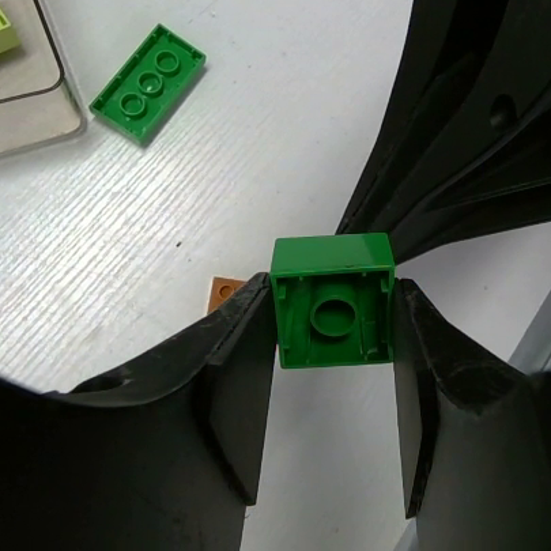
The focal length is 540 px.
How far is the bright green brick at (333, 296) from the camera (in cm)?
15.0
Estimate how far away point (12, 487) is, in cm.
4.0
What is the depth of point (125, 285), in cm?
28.7
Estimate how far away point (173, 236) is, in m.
0.30
